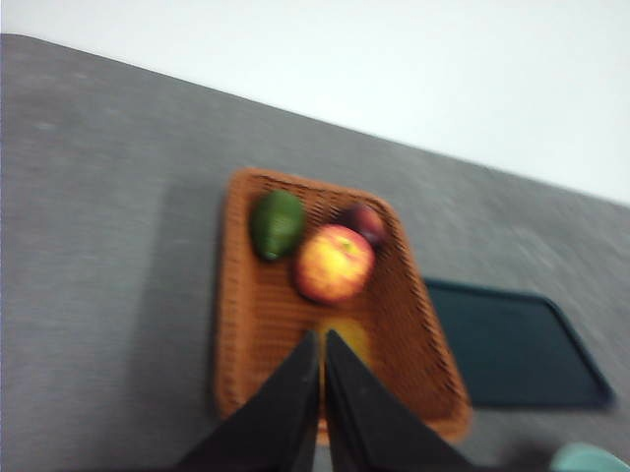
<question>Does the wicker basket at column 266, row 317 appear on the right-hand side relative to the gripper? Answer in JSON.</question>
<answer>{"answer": false}</answer>
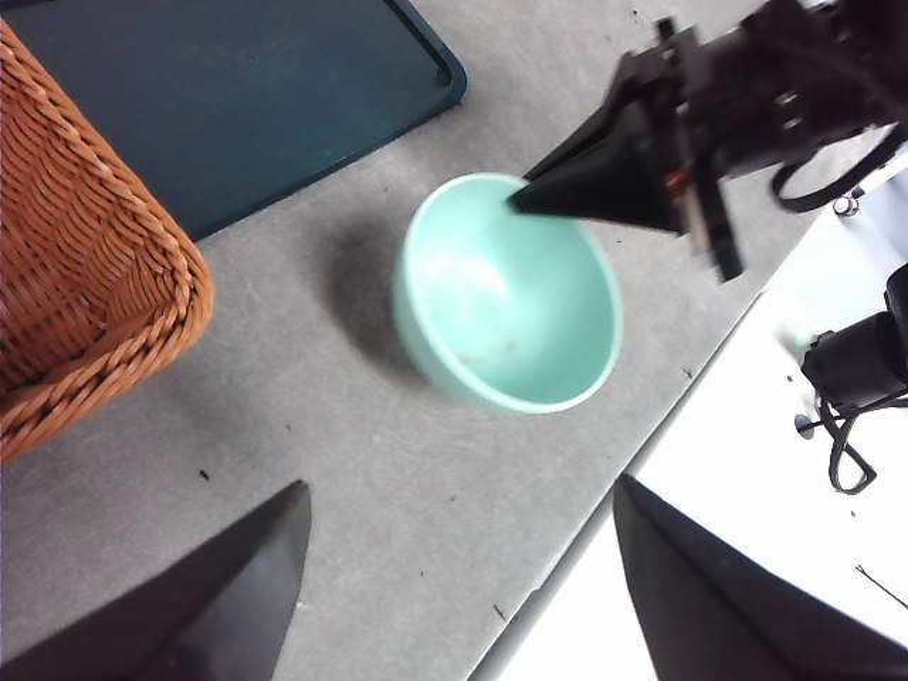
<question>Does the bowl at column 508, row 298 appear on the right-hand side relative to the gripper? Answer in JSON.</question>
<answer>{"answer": true}</answer>
